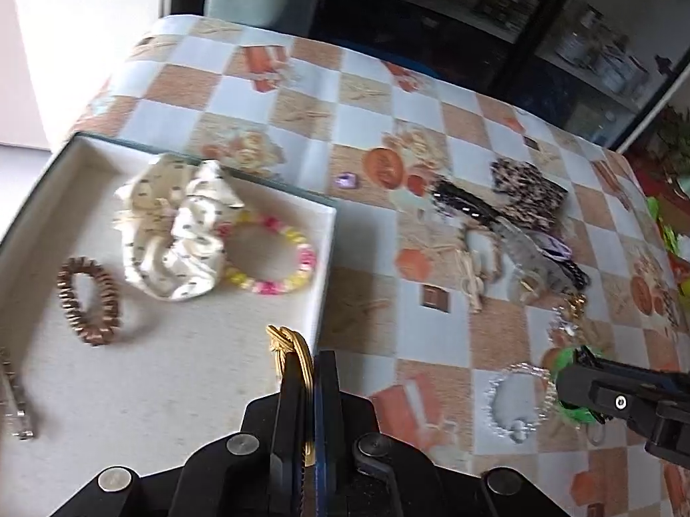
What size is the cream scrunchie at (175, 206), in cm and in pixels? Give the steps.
True span ≈ 9.1 cm
Edge pixels: (165, 300), (185, 161)
Apparent span = √((185 − 165)² + (300 − 161)²) = 140 px
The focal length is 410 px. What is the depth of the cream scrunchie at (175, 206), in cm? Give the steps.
Depth = focal length × true span ÷ apparent span = 410 × 9.1 ÷ 140 = 26.6 cm
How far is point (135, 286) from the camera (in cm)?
25.4
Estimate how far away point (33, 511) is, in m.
0.164
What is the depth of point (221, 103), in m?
0.373
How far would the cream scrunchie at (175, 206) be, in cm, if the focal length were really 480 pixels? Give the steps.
Depth = focal length × true span ÷ apparent span = 480 × 9.1 ÷ 140 = 31.2 cm
